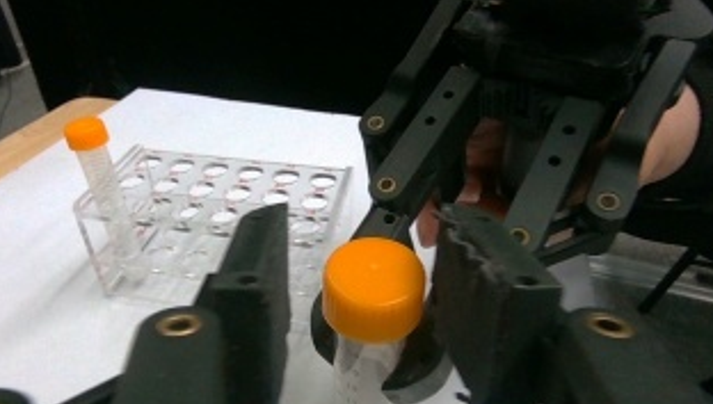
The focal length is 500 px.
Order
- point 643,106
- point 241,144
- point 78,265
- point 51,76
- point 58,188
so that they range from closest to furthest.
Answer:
point 643,106 < point 78,265 < point 58,188 < point 241,144 < point 51,76

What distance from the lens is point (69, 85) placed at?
4.440 feet

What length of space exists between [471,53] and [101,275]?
0.26 metres

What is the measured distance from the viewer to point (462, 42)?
0.16 m

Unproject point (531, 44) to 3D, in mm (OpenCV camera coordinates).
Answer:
(50, -45, 150)

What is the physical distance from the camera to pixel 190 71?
1198 mm

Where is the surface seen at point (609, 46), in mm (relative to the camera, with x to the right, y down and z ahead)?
(69, -43, 145)

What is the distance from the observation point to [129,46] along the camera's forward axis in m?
1.25

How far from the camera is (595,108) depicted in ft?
0.46

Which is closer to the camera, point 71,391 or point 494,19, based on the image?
point 494,19

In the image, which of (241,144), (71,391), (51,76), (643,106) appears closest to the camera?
(643,106)

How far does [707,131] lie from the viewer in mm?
210

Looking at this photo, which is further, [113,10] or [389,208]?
[113,10]

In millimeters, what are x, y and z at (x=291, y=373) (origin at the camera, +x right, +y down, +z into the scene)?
(-37, 98, 276)

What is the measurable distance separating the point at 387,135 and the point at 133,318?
23.1 centimetres

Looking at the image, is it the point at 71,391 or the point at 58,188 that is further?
the point at 58,188

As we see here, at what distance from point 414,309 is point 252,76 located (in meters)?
1.08

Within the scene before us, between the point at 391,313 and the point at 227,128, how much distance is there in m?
0.45

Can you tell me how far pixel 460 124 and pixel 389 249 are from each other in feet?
0.23

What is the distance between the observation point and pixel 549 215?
12.4cm

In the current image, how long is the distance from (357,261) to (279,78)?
101.5 cm

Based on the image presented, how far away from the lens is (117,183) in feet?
0.93

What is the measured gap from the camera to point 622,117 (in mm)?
135
